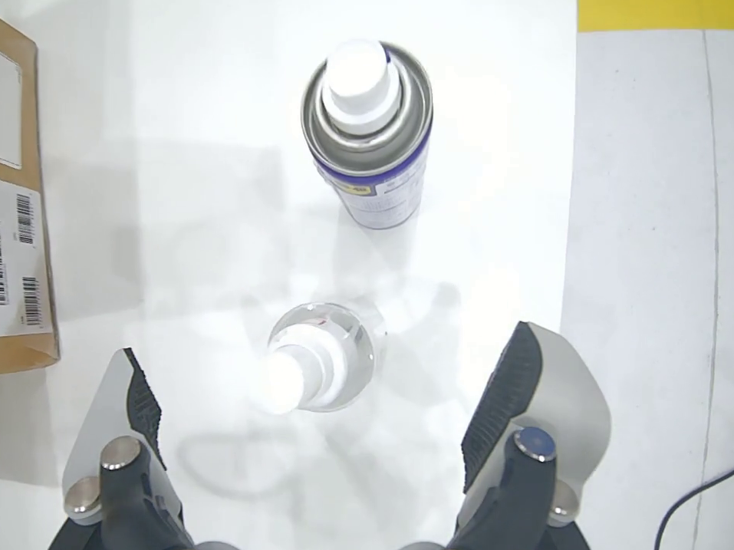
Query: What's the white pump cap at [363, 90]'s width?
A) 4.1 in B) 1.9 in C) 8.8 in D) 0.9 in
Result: D
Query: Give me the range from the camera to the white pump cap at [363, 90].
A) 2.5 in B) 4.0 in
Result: B
